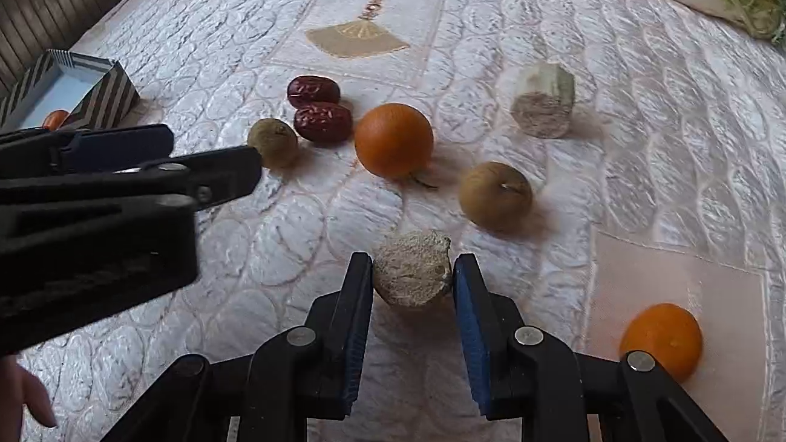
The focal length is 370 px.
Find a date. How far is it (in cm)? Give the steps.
Location: (320, 122)
Edges: (323, 101), (323, 143)
Size in pixels = 143 - 101 = 42 px
True size ≈ 2.0 cm
Depth = focal length · true size / size in pixels = 370 · 2.0 / 42 = 17.6 cm
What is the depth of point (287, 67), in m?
0.221
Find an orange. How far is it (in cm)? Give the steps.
Location: (394, 136)
Edges: (356, 146), (432, 135)
Size in pixels = √((432 - 356)² + (146 - 135)²) = 77 px
True size ≈ 3.1 cm
Depth = focal length · true size / size in pixels = 370 · 3.1 / 77 = 14.9 cm
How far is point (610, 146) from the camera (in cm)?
16.6
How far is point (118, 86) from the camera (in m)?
0.197
